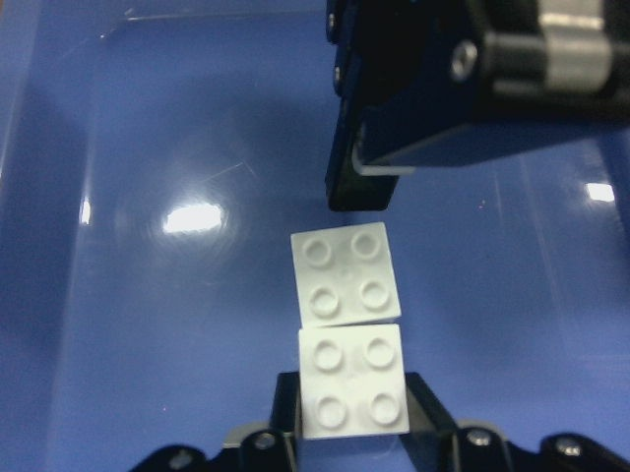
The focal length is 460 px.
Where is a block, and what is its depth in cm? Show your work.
Pixel: (352, 390)
Endpoints: (349, 327), (356, 435)
Span in the image = sqrt((356 - 349)^2 + (435 - 327)^2) = 108 px
True span ≈ 3.0 cm
Distance = focal length * true span / span in the image = 460 * 3.0 / 108 = 12.8 cm
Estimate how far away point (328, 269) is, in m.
0.15
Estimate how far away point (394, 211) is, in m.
0.17
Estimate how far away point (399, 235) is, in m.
0.17
